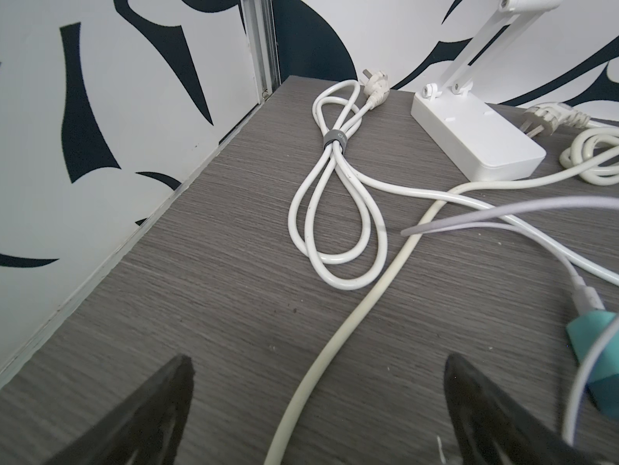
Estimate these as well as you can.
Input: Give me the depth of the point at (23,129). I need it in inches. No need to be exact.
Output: Approximately 8 in.
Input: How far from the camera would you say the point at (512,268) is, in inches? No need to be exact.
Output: The point at (512,268) sits about 7 in away.
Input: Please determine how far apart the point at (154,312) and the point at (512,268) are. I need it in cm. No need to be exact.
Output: approx 25 cm
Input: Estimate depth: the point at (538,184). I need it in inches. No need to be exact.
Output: It's 9 in away.
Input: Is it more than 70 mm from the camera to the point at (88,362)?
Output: yes
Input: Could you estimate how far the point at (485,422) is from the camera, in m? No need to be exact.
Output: It's about 0.07 m away.
